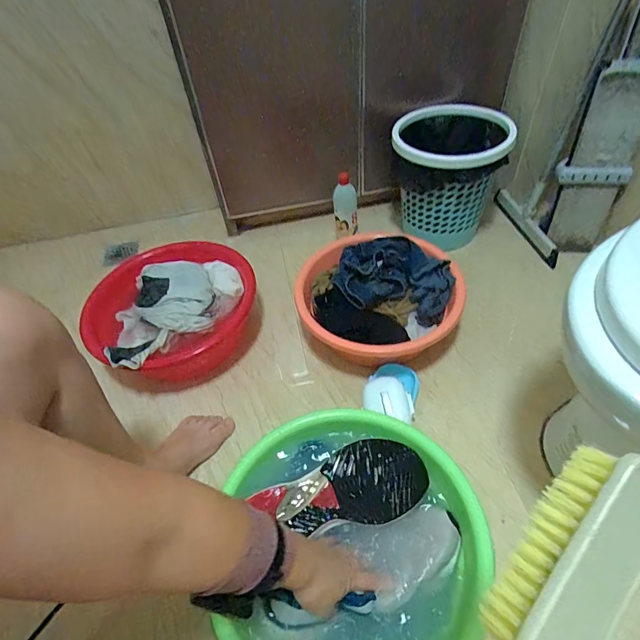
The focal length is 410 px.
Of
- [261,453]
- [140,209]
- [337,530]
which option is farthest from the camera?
[140,209]

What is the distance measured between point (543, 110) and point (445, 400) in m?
0.71

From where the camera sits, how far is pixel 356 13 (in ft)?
1.96

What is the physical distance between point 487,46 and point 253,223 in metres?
0.73

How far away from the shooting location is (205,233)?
1286mm

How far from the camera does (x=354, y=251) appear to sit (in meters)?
0.87

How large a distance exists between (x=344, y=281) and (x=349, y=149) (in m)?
0.37

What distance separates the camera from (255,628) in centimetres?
50.8

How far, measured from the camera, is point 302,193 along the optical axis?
3.668 ft

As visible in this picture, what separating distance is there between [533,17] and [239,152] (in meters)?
0.70

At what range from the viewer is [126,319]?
89.1 centimetres

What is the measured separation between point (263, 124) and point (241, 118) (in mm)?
53

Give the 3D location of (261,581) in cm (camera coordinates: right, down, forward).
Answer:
(-5.7, 25.1, 39.1)

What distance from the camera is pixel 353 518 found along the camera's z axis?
22.10 inches

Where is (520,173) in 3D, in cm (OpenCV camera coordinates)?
(50.9, -37.2, 103.2)

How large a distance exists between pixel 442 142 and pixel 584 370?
2.465ft

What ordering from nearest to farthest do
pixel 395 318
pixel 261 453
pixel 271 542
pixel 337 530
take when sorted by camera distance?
pixel 271 542, pixel 337 530, pixel 261 453, pixel 395 318

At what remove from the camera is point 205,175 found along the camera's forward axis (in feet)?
3.44

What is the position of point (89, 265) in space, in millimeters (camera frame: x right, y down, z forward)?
(-676, -161, 1192)

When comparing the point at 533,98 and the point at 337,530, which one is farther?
the point at 533,98

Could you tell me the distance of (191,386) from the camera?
34.53 inches

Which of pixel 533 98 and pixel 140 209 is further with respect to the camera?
pixel 140 209

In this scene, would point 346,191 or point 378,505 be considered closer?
point 378,505
